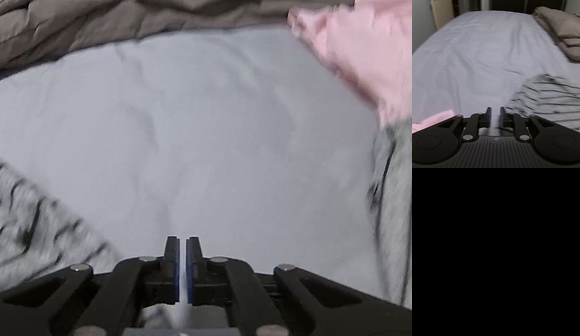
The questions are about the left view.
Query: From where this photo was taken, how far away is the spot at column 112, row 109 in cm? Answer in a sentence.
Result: As far as I can tell, the spot at column 112, row 109 is 29.9 cm from the camera.
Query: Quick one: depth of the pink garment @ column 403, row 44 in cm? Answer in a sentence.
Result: The pink garment @ column 403, row 44 lies at roughly 29.4 cm from the camera.
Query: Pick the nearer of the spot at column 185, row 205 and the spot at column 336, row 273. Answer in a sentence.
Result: In the comparison between the spot at column 185, row 205 and the spot at column 336, row 273, the closer to the camera is the spot at column 336, row 273.
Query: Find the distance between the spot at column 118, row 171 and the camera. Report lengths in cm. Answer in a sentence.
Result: The camera sees the spot at column 118, row 171 at a depth of 23.9 cm.
